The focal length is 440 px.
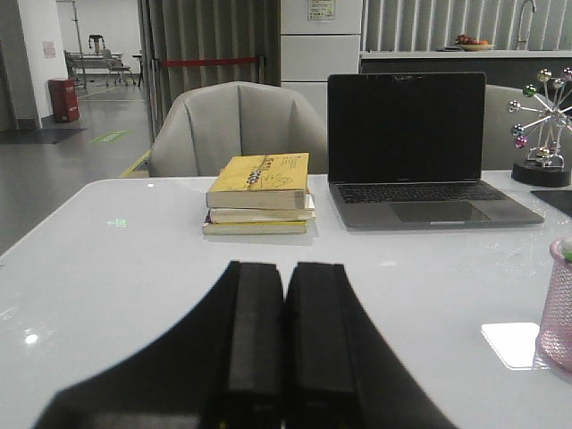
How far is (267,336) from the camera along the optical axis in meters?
0.086

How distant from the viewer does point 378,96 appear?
823 millimetres

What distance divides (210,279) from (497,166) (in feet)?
2.891

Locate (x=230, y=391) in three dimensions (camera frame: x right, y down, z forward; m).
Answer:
(-0.009, 0.032, 0.071)

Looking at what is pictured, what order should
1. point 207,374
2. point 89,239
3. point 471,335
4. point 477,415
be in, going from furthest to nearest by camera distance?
1. point 89,239
2. point 471,335
3. point 477,415
4. point 207,374

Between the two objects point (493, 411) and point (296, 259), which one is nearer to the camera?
point (493, 411)

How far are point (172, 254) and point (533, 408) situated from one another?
435 mm

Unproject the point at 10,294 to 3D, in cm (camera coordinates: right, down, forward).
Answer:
(-31.4, 11.3, 50.1)

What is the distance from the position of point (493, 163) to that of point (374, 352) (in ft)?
3.851

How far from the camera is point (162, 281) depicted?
0.523 meters

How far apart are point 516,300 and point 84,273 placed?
50.4 cm

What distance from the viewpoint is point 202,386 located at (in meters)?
0.067

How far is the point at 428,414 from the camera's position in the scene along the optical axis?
66 mm

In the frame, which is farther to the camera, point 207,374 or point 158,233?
point 158,233

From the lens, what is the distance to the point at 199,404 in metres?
0.062

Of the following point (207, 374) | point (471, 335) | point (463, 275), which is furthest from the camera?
point (463, 275)

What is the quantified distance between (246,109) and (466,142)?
59.6 cm

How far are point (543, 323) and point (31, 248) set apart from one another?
62.2cm

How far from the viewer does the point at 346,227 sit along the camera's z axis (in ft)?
2.195

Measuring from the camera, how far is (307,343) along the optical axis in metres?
0.081

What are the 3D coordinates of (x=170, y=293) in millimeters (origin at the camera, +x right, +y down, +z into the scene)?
(-132, 112, 497)

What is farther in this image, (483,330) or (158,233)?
(158,233)

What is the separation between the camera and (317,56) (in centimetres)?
318.5
